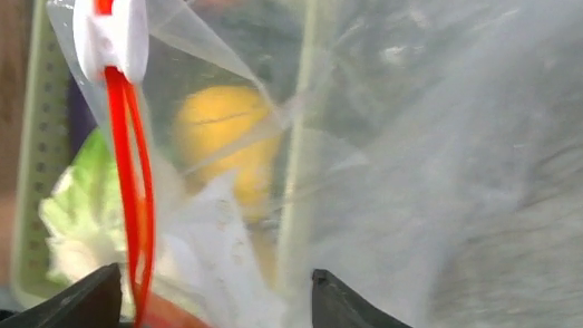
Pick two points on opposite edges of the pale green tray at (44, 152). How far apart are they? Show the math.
Actual size ≈ 3.3 cm
Edge pixels: (24, 127), (67, 129)
Apparent size = √((67 - 24)² + (129 - 127)²) = 43 px
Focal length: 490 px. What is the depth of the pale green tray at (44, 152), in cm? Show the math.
Depth = focal length · actual size / apparent size = 490 · 3.3 / 43 = 37.6 cm
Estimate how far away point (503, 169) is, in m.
0.297
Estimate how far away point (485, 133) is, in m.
0.301
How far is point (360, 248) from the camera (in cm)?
33.4
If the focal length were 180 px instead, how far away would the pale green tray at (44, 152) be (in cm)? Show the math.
Depth = focal length · actual size / apparent size = 180 · 3.3 / 43 = 13.8 cm
